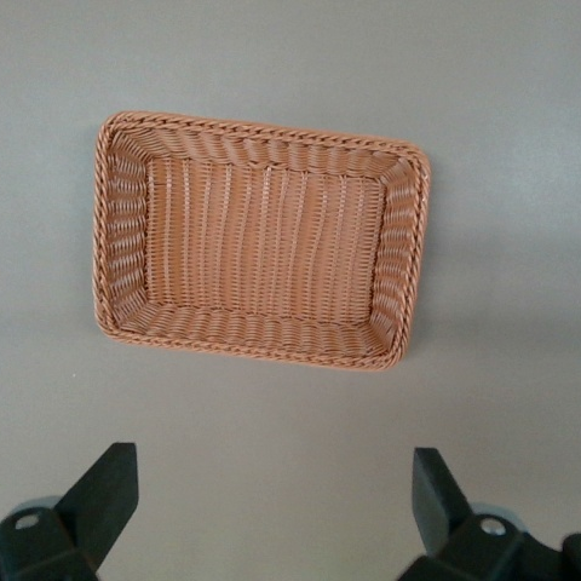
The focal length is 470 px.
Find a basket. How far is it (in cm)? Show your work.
Location: (251, 239)
Opposite edges: (95, 222), (420, 259)
Size in the image = √((420 - 95)² + (259 - 222)²) = 327 px
Physical size ≈ 34.3 cm
Distance = focal length × physical size / size in the image = 470 × 34.3 / 327 = 49.3 cm
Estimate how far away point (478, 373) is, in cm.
57.9
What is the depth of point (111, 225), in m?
0.504
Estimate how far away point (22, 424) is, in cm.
60.3
